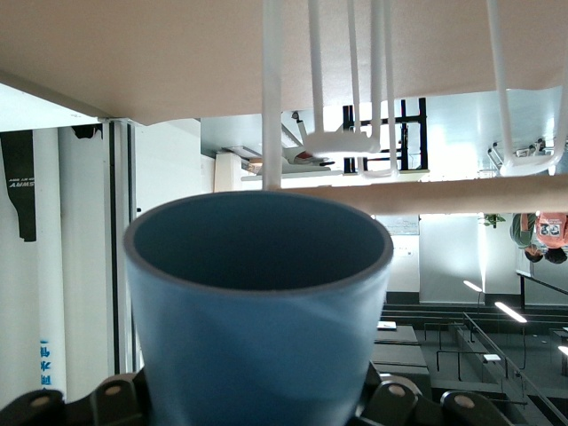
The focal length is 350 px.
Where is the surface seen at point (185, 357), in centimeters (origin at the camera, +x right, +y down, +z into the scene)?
(-2.4, 3.3, 8.0)

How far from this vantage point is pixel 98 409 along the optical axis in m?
0.097

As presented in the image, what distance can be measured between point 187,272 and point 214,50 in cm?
29.4

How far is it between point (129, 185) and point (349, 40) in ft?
1.483

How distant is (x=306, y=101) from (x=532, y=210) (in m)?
0.437

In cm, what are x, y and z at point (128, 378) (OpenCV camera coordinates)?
(-5.3, 5.5, 11.5)

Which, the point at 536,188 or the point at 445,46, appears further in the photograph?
the point at 445,46

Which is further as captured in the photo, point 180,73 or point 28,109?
point 28,109

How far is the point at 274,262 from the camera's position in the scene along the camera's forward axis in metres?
0.137

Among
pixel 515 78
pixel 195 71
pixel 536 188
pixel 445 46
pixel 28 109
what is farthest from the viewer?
pixel 28 109

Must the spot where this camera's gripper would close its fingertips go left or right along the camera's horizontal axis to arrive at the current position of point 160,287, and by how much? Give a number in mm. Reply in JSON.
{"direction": "left", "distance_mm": 18}

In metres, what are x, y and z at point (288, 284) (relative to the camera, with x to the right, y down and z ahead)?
(0.001, 0.027, 0.140)

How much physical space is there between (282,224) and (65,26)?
0.303 m

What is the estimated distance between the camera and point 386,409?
97 millimetres

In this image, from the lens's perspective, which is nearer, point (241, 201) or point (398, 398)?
point (398, 398)

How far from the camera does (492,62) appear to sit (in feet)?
1.301

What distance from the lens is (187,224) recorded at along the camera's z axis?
0.399 feet

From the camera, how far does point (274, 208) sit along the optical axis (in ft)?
0.426

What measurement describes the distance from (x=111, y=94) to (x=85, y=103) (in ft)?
0.234

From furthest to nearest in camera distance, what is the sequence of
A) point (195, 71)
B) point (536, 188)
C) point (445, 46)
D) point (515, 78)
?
point (515, 78)
point (195, 71)
point (445, 46)
point (536, 188)

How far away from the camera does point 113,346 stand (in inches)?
23.06

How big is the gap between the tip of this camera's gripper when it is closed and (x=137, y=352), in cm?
53.3

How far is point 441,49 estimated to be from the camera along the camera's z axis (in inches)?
14.32

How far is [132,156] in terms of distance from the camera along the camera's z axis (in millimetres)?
616

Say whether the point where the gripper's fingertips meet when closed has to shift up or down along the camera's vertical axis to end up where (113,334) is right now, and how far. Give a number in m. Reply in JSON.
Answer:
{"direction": "down", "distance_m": 0.139}

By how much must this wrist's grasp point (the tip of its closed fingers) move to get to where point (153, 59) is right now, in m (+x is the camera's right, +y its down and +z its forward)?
(-0.131, -0.230, 0.198)

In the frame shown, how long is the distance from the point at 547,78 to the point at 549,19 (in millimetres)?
176
